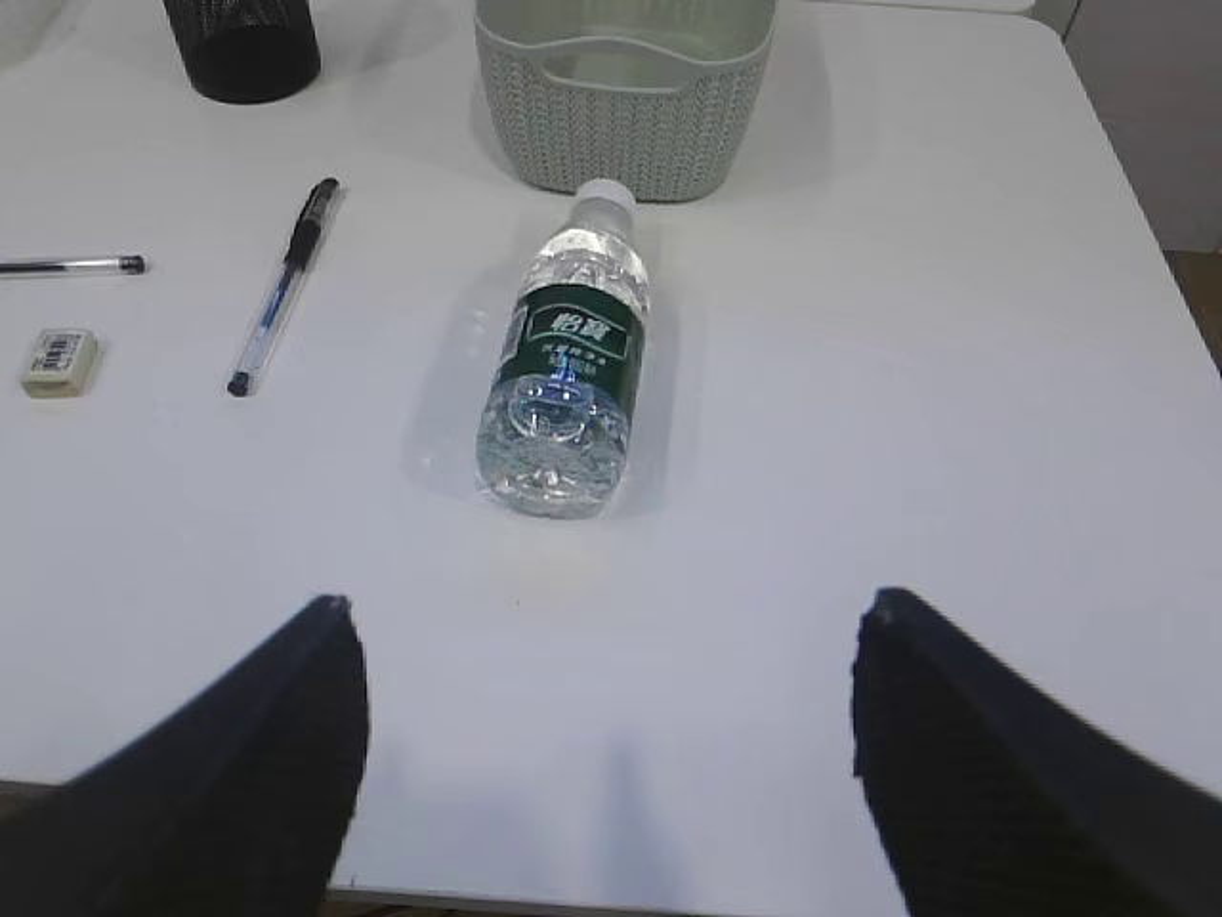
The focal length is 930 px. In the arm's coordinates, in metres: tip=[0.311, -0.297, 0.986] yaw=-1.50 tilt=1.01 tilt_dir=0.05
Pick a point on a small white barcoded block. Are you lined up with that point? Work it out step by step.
Small white barcoded block: pixel (58, 367)
Spot straight below the gripper: (569, 872)
Error right in the picture: about -0.225 m
Error up in the picture: about 0.206 m
Picture right, in the arm's axes = (cos(yaw), sin(yaw)) = (cos(-1.50), sin(-1.50)) = (0.071, -0.997)
Picture up, in the arm's axes = (-sin(yaw), cos(yaw)) = (0.997, 0.071)
Move = error right * picture right + error up * picture up = -0.225 * (0.071, -0.997) + 0.206 * (0.997, 0.071) = (0.189, 0.239) m
Target = tip + move = (0.311, -0.297) + (0.189, 0.239) = (0.500, -0.058) m
Length of the move = sqrt(0.189^2 + 0.239^2) = 0.305 m
Lined up (within 0.02 m)? 0.305 >= 0.02, so no
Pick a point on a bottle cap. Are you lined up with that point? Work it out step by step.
Bottle cap: pixel (604, 190)
Spot straight below the gripper: (569, 872)
Error right in the picture: about 0.015 m
Error up in the picture: about 0.300 m
Picture right, in the arm's axes = (cos(yaw), sin(yaw)) = (cos(-1.50), sin(-1.50)) = (0.071, -0.997)
Picture up, in the arm's axes = (-sin(yaw), cos(yaw)) = (0.997, 0.071)
Move = error right * picture right + error up * picture up = 0.015 * (0.071, -0.997) + 0.300 * (0.997, 0.071) = (0.300, 0.006) m
Target = tip + move = (0.311, -0.297) + (0.300, 0.006) = (0.611, -0.291) m
Length of the move = sqrt(0.300^2 + 0.006^2) = 0.300 m
Lined up (within 0.02 m)? 0.300 >= 0.02, so no
